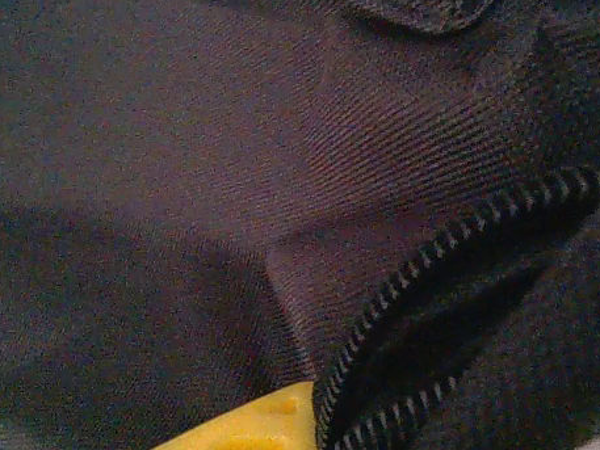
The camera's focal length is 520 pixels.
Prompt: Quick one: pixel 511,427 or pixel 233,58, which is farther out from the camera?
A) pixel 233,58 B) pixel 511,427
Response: A)

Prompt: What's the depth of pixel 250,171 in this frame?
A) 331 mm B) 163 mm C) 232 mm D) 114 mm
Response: B)

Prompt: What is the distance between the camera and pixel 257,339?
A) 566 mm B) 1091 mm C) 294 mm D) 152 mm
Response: D)

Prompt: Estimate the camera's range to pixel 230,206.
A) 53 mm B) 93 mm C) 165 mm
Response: C)

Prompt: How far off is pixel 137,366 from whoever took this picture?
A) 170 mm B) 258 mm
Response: A)

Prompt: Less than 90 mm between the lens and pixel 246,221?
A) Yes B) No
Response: B)

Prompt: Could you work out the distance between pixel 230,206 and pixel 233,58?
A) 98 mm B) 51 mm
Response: B)

